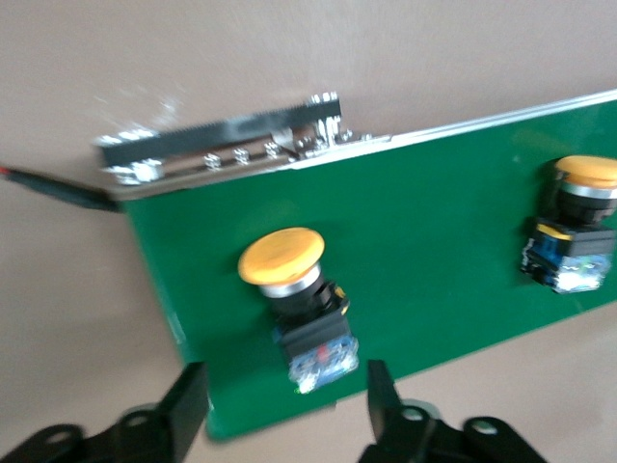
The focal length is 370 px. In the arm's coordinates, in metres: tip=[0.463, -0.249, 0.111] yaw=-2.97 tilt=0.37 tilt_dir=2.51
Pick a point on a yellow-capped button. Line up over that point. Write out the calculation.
Yellow-capped button: at (283, 255)
Spot straight below the gripper: (275, 334)
Offset right in the image: about 0.007 m
Offset up in the image: about 0.045 m
Image right, in the arm's axes = (cos(yaw), sin(yaw)) = (cos(-2.97), sin(-2.97)) = (-0.985, -0.171)
Image up, in the arm's axes = (-sin(yaw), cos(yaw)) = (0.171, -0.985)
Move = offset right * image right + offset up * image up = 0.007 * (-0.985, -0.171) + 0.045 * (0.171, -0.985) = (0.001, -0.046) m
New position = tip + move = (0.463, -0.249) + (0.001, -0.046) = (0.464, -0.295) m
Distance to move = sqrt(0.001^2 + (-0.046)^2) = 0.046 m
Lined up already (within 0.02 m)? 0.046 >= 0.02, so no
